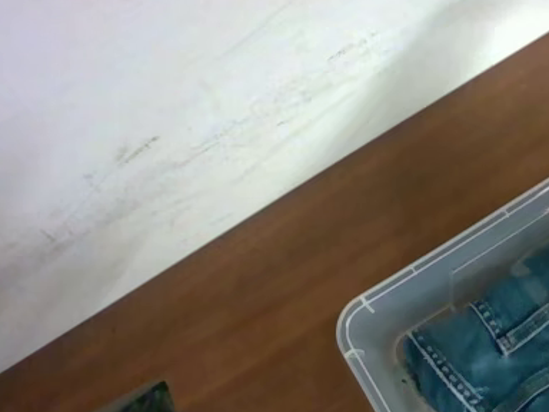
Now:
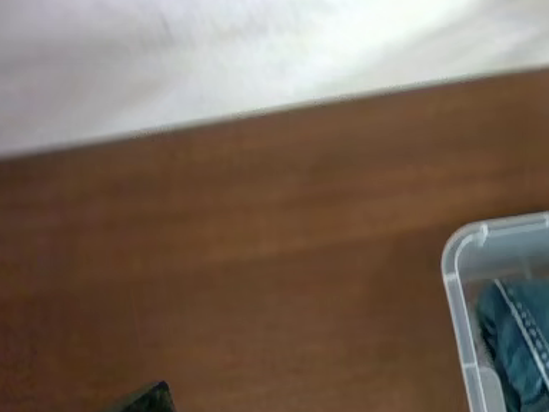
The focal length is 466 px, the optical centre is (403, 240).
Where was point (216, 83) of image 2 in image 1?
[123, 257]
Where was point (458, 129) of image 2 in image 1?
[348, 206]
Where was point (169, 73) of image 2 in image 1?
[77, 267]
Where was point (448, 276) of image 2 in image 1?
[347, 354]
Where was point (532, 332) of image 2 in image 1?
[445, 369]
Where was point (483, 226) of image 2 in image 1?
[362, 298]
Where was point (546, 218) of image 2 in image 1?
[412, 268]
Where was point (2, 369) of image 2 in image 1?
out of view
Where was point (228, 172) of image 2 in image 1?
[165, 325]
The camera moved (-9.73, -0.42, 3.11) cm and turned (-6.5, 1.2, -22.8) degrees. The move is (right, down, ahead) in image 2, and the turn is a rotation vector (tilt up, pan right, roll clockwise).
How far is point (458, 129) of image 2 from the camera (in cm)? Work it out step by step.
Same point in image 1: (348, 206)
Lens distortion: small
With the camera's turn undone = (348, 206) rotated by (6.5, -1.2, 22.8) degrees = (366, 132)
Parallax in x = 366 - 458 = -92 px
Pixels from centre = 366 - 403 = -37 px
Depth = (focal length * move right - pixels from centre * move ahead) / parallax = (466 * (-9.73) - (-37) * 3.11) / (-92) = (-4534.18 - (-115.07)) / (-92) = -4419.11 / (-92) = 48.0 cm
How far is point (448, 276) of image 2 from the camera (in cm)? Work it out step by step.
Same point in image 1: (347, 354)
Lens distortion: small
With the camera's turn undone = (347, 354) rotated by (6.5, -1.2, 22.8) degrees = (309, 269)
Parallax in x = 309 - 448 = -139 px
Pixels from centre = 309 - 403 = -94 px
Depth = (focal length * move right - pixels from centre * move ahead) / parallax = (466 * (-9.73) - (-94) * 3.11) / (-139) = (-4534.18 - (-292.34)) / (-139) = -4241.84 / (-139) = 30.5 cm
